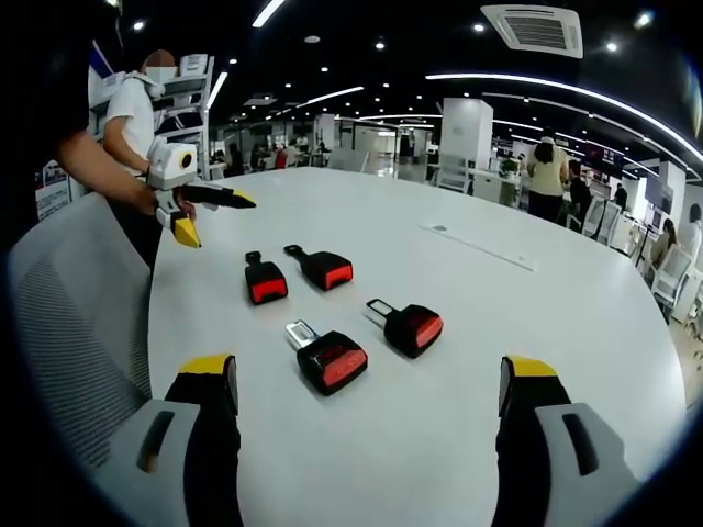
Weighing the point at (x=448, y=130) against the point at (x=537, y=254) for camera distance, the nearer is the point at (x=537, y=254).
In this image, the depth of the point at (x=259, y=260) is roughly 38.1 cm.
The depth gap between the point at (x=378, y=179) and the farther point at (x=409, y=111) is 438.3 cm.
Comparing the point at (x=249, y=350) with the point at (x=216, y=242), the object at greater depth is the point at (x=216, y=242).
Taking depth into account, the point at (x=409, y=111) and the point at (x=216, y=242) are 701.7 cm apart.
